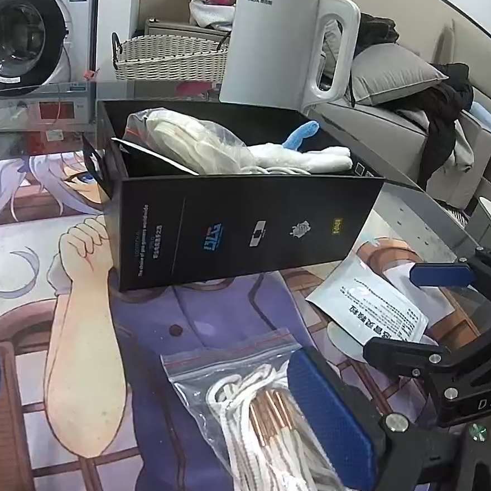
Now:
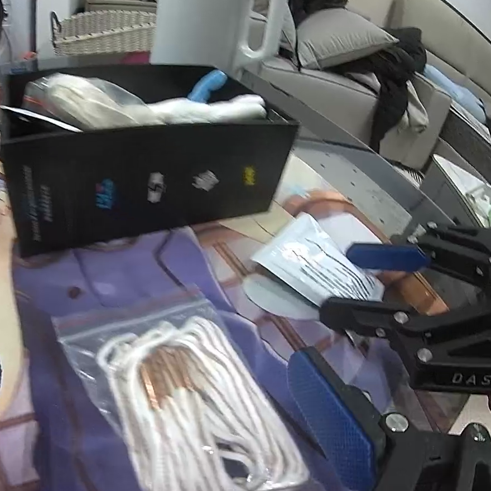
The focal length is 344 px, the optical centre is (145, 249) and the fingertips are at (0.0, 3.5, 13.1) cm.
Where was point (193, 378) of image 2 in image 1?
[293, 418]
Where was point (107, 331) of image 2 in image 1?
[212, 371]
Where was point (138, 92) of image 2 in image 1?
[242, 136]
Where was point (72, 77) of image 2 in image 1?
[179, 114]
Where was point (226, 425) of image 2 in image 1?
[319, 460]
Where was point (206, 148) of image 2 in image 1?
[304, 198]
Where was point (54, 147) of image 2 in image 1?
[173, 188]
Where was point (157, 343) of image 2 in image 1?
[262, 385]
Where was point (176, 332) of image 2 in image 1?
[277, 375]
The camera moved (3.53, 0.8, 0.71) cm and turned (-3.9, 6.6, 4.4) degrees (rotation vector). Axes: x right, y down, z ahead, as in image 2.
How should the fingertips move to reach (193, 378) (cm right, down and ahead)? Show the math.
Same point in image 1: (293, 418)
Lens distortion: too large to triangulate
Estimated depth ≈ 12.9 cm
Right of the camera ≈ 1.9 cm
Down from the camera ≈ 5.1 cm
Offset = (right, down, depth) - fingertips = (1.9, 5.1, 12.9) - (0.0, 3.5, 13.1) = (1.9, 1.6, -0.2) cm
Between the fingers? maybe
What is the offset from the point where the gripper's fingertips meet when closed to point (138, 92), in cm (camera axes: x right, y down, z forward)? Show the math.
Same point in image 1: (242, 136)
Lens distortion: too large to triangulate
Estimated depth ≈ 26.1 cm
Right of the camera ≈ -0.6 cm
Down from the camera ≈ -12.8 cm
Offset = (right, down, depth) - fingertips = (-0.6, -12.8, 26.1) - (0.0, 3.5, 13.1) = (-0.6, -16.3, 13.0) cm
Between the fingers? no
